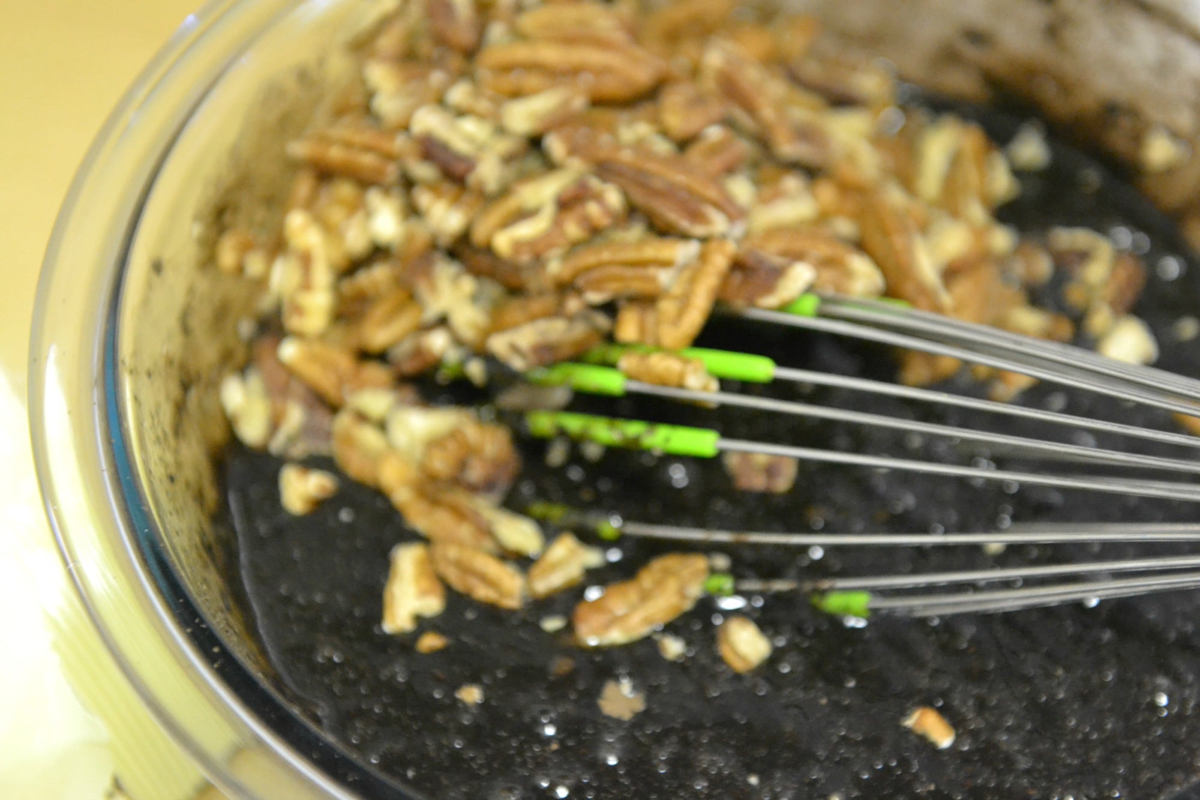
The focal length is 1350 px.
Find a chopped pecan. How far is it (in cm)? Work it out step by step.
Pixel: (571, 69)
Edge pixels: (475, 62), (665, 71)
Span in the image = sqrt((665 - 475)^2 + (71 - 62)^2) = 190 px
True span ≈ 3.0 cm
Distance from the camera = focal length * true span / span in the image = 1350 * 3.0 / 190 = 21.3 cm
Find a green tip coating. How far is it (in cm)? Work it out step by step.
Pixel: (625, 433)
Edge pixels: (524, 418), (716, 445)
Span in the image = sqrt((716 - 524)^2 + (445 - 418)^2) = 194 px
True span ≈ 2.8 cm
Distance from the camera = focal length * true span / span in the image = 1350 * 2.8 / 194 = 19.5 cm
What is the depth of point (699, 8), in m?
0.231
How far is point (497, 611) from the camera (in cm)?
19.1
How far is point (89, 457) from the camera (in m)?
0.168
